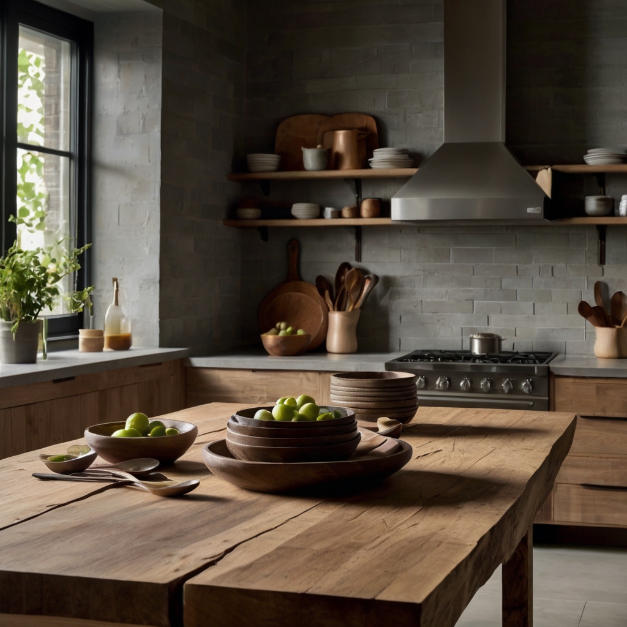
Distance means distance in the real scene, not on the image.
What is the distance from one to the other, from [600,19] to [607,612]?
10.4 ft

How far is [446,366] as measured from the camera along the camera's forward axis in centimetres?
422

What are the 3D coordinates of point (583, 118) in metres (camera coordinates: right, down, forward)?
(1.50, -1.08, 4.76)

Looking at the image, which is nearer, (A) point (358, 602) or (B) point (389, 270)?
(A) point (358, 602)

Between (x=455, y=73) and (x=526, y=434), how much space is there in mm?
2824

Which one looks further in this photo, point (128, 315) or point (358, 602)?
point (128, 315)

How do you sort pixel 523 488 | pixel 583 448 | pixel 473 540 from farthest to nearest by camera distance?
pixel 583 448 → pixel 523 488 → pixel 473 540

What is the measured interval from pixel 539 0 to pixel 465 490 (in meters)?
3.91

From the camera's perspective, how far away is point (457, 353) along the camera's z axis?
4.67 m

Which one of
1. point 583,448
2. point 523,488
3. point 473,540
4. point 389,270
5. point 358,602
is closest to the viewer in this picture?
point 358,602

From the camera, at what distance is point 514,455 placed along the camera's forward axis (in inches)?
79.4

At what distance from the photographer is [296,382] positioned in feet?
14.5

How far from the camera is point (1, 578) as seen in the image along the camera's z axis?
121 cm

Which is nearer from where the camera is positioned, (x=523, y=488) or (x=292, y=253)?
(x=523, y=488)

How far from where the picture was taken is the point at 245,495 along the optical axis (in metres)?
1.65

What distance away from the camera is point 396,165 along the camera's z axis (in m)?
4.81

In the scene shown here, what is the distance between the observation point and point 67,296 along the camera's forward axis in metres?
4.50

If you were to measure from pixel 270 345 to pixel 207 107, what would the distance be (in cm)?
141

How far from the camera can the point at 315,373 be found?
4.39 meters

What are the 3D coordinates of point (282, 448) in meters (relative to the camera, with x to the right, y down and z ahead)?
(-0.06, 0.26, 1.66)

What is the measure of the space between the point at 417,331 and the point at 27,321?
2.31 meters

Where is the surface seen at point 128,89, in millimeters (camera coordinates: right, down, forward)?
(-980, -1189, 4547)

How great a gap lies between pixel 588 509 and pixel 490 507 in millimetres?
2773
